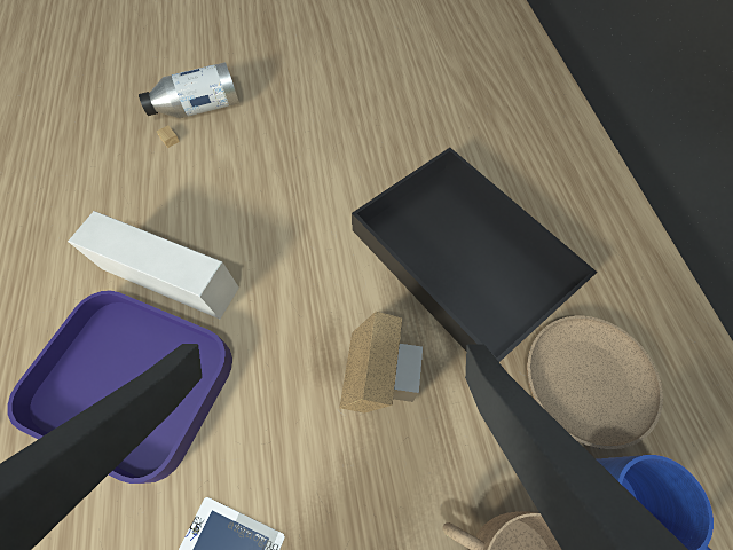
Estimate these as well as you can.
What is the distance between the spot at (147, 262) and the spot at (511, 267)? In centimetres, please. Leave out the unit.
41.3
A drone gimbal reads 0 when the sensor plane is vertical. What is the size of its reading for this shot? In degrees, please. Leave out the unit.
64
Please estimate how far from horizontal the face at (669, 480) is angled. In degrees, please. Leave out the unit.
90
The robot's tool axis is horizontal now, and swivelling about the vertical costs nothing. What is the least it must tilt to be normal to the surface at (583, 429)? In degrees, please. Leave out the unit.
68
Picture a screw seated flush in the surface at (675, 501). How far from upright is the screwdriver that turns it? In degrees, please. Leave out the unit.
90
